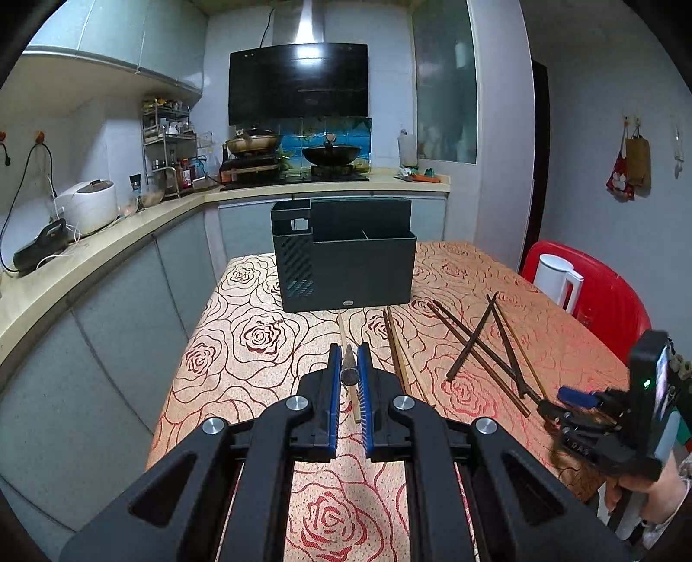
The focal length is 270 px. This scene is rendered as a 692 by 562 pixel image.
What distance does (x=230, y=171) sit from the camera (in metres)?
1.130

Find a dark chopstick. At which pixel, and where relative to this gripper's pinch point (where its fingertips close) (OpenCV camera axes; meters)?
(348,375), offset (0.002, 0.006, -0.011)

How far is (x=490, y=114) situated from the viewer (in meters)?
0.774

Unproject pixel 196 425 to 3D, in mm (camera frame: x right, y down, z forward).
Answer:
(-156, 145, 220)

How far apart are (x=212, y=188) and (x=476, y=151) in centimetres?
129.9

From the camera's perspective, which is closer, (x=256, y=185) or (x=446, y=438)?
(x=446, y=438)

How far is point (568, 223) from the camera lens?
1.594 metres

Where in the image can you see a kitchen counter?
[87,260]

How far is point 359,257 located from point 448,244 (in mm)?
417

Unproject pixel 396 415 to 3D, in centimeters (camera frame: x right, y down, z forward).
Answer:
(1.5, 3.7, 7.1)

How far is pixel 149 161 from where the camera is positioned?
3.399ft

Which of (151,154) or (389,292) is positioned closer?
(389,292)

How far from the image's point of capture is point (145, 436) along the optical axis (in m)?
0.512

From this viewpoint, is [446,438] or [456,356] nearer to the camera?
[446,438]

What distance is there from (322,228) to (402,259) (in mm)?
129

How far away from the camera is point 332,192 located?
115.3cm

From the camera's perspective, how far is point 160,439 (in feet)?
0.634

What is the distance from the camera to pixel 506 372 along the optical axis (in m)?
0.280

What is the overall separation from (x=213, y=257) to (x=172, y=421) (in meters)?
1.156

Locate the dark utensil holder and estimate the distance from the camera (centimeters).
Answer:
[346, 255], 37.8 centimeters
